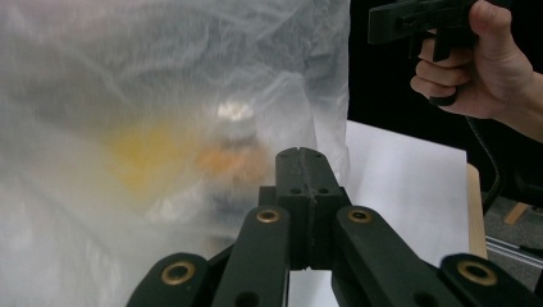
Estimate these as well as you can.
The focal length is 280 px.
Prompt: Quick one: pixel (x=423, y=243) nearer the lens than pixel (x=324, y=188)?
Response: Nope.

Prompt: Depth of pixel (x=494, y=87) from the viewer?
Response: 253 millimetres.

Prompt: How far off is pixel (x=497, y=51) from whoever took this picture?
Response: 225 millimetres.

Prompt: Tell me the distance from the viewpoint to pixel (x=456, y=170).
Response: 456 millimetres.

Prompt: Can you see whether pixel (x=450, y=187) or pixel (x=414, y=275) is farther from the camera?
Response: Pixel (x=450, y=187).

